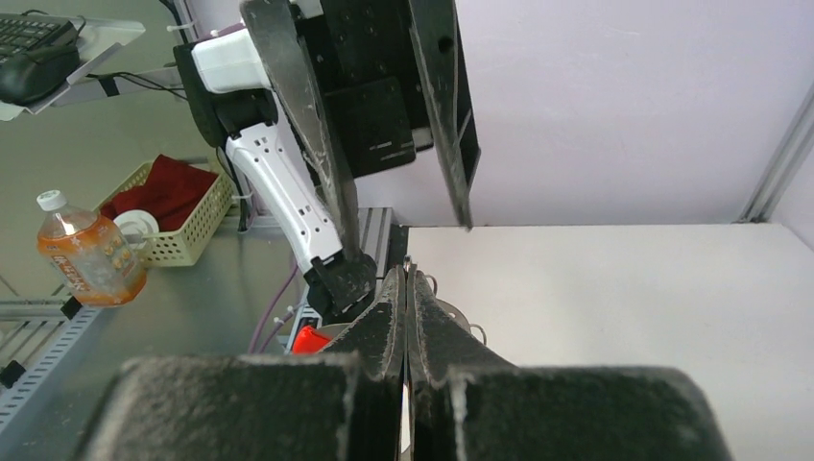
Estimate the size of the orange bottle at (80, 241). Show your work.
True size ~ 19.9 cm
Edge pixels: (43, 194), (127, 302)
Size in the image = sqrt((127 - 43)**2 + (302 - 194)**2) = 137 px
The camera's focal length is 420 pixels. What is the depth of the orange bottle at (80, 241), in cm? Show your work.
Distance = focal length * true size / size in the image = 420 * 19.9 / 137 = 61.0 cm
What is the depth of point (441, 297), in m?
0.67
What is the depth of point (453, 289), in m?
0.68
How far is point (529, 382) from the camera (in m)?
0.03
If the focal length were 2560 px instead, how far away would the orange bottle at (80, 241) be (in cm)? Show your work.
Distance = focal length * true size / size in the image = 2560 * 19.9 / 137 = 371.9 cm
